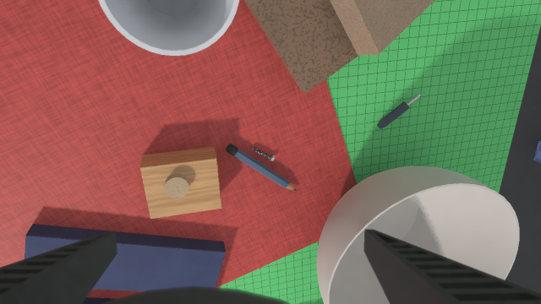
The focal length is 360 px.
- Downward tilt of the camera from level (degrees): 62
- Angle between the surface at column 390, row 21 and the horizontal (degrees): 18
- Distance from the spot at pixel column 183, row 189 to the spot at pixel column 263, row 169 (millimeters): 86
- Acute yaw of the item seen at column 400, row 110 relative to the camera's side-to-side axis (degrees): 37
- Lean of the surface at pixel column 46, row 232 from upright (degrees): 1
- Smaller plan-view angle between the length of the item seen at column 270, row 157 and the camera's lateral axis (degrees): 33
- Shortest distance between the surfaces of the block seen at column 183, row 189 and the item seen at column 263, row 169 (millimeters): 11
